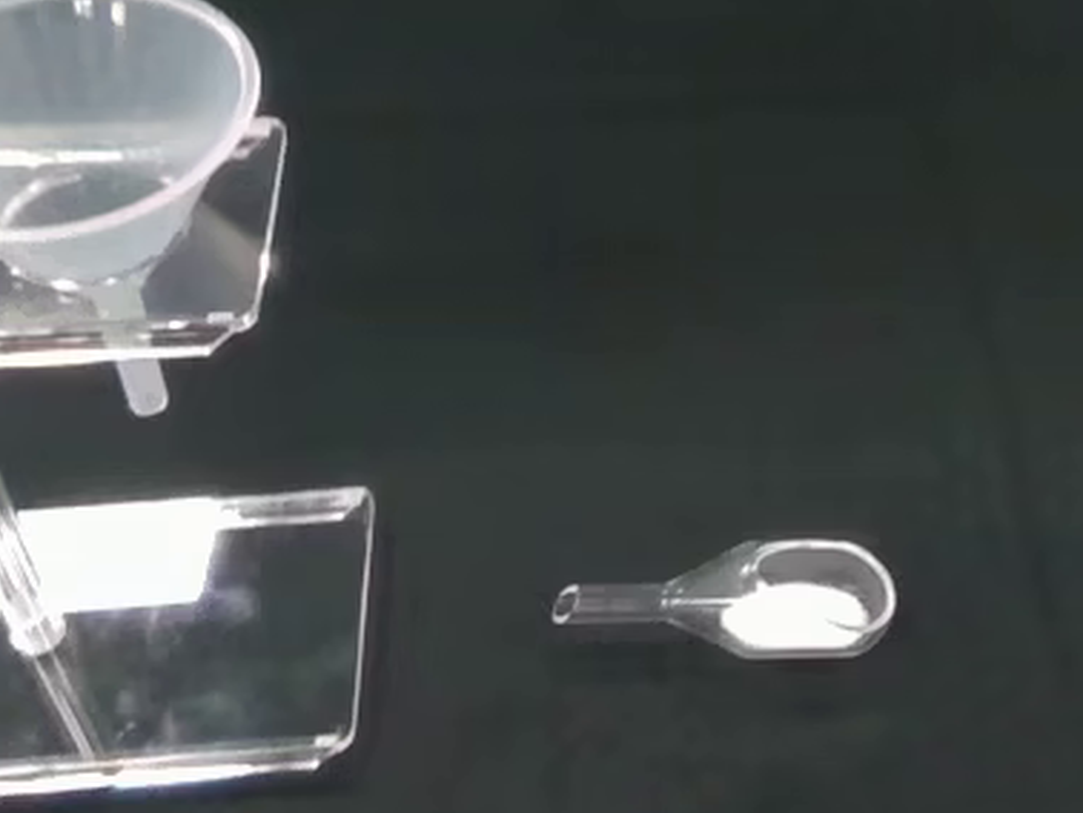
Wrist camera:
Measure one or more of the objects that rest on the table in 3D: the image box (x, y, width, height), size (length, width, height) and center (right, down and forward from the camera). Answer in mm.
- clear glass weighing scoop: [553, 538, 344, 120], [105, 29, 26], [59, 61, 554] mm

